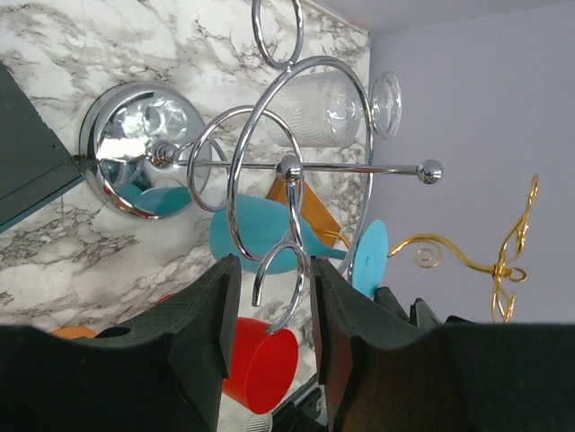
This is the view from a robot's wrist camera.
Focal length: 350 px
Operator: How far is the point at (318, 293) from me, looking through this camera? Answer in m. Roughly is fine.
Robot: The depth is 0.11m.
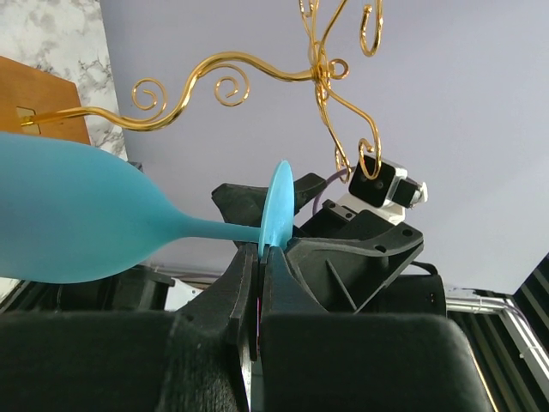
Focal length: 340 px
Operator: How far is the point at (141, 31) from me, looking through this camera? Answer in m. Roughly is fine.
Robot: The depth is 0.55m.
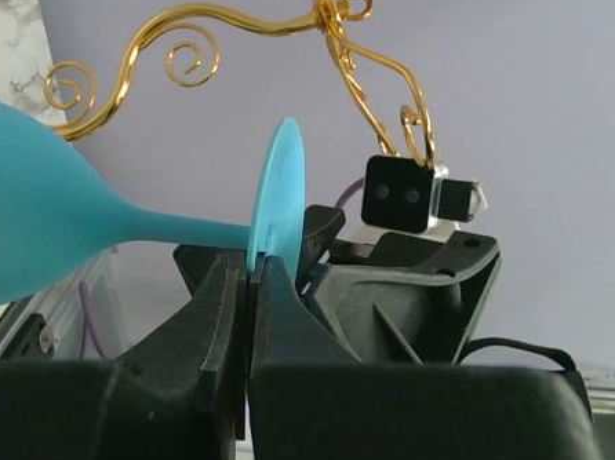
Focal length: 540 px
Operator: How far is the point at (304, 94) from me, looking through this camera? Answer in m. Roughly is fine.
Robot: The depth is 0.64m.
